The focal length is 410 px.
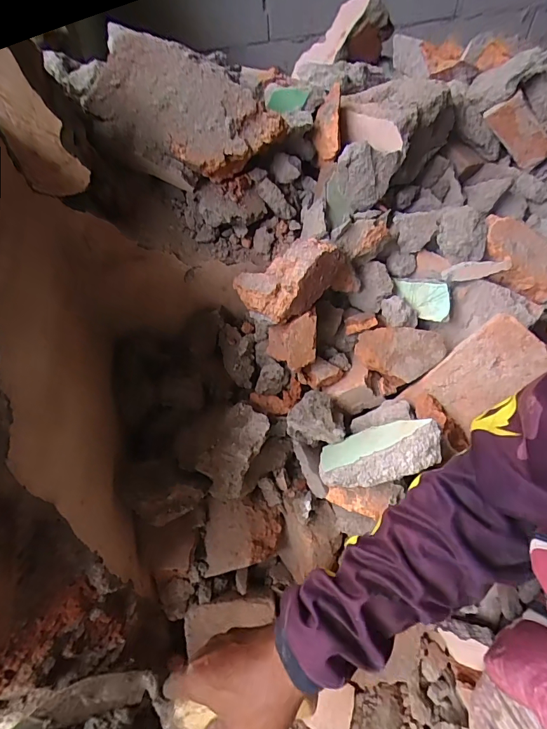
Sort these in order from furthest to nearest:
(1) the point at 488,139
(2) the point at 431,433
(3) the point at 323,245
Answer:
(1) the point at 488,139, (3) the point at 323,245, (2) the point at 431,433

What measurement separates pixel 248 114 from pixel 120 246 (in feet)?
0.656

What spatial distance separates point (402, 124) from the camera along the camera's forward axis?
18.72 inches

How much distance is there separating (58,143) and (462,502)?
0.425 m

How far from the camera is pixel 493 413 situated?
0.337 m

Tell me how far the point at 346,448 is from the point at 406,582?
14.2cm

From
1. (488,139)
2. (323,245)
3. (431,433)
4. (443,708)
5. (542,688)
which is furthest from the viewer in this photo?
(488,139)

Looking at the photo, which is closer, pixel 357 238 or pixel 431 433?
pixel 431 433

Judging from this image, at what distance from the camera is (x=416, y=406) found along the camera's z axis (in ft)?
1.448

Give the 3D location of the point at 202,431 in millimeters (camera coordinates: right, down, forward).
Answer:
(-80, 75, 459)

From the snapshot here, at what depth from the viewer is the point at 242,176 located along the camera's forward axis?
47.1cm

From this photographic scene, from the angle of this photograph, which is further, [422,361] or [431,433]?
[422,361]

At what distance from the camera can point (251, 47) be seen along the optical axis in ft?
4.632

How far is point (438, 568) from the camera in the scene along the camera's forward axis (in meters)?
0.293

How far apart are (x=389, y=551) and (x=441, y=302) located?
0.952ft

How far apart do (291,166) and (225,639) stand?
491 mm

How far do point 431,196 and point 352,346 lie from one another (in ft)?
0.789

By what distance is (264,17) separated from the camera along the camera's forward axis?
1226mm

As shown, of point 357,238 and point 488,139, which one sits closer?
point 357,238

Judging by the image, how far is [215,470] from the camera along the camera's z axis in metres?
0.414

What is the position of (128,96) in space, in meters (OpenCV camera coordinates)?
(-0.149, -0.275, 0.421)

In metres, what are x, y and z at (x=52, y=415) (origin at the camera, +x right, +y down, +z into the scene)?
(-0.168, 0.039, 0.311)

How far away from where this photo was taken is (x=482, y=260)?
0.503m
